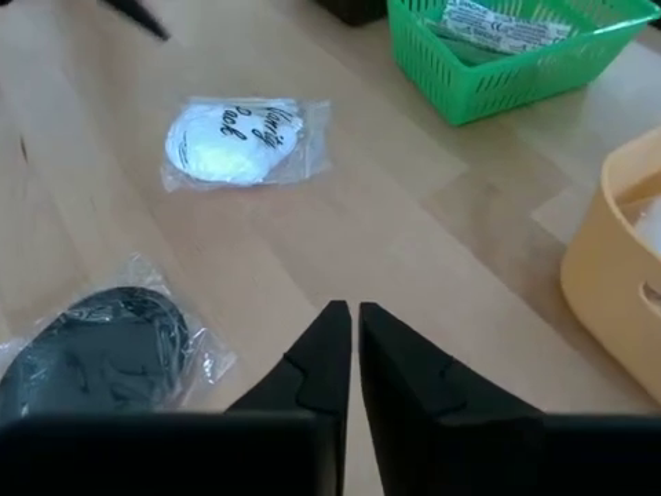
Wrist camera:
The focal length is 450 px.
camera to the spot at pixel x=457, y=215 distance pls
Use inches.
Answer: From the viewpoint of this photo, the spot at pixel x=457, y=215 is 10.8 inches away.
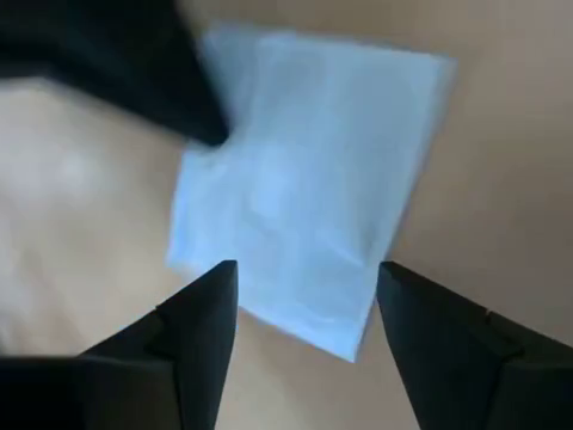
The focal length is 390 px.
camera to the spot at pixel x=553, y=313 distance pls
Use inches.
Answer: From the viewpoint of this photo, the spot at pixel x=553, y=313 is 3.6 inches away.
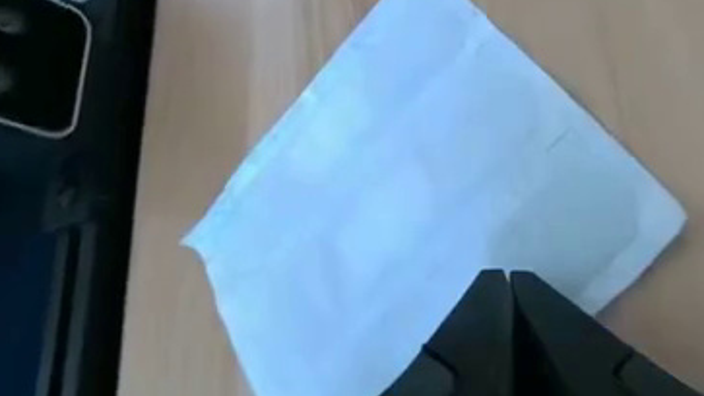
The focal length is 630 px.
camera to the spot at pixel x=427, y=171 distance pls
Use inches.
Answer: From the viewpoint of this photo, the spot at pixel x=427, y=171 is 4.8 inches away.
